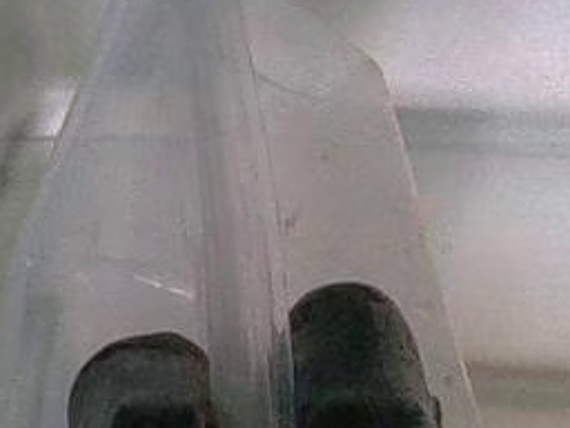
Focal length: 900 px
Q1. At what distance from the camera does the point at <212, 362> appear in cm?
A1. 9.0 cm

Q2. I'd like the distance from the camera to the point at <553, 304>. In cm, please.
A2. 34.3 cm

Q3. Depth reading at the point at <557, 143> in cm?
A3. 30.1 cm

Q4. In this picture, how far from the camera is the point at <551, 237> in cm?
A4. 32.3 cm

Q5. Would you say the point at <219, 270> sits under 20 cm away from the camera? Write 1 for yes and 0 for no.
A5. 1

